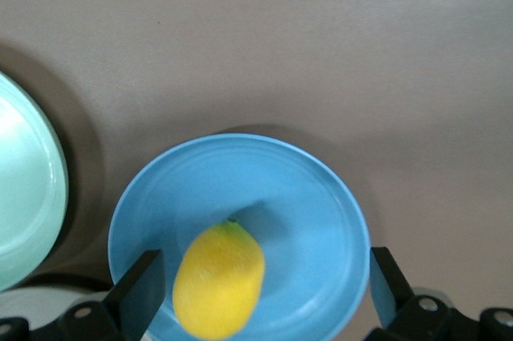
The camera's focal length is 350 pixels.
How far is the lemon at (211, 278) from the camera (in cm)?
24.6
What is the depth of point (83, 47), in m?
0.261
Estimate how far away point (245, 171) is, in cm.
27.2
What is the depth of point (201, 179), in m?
0.272
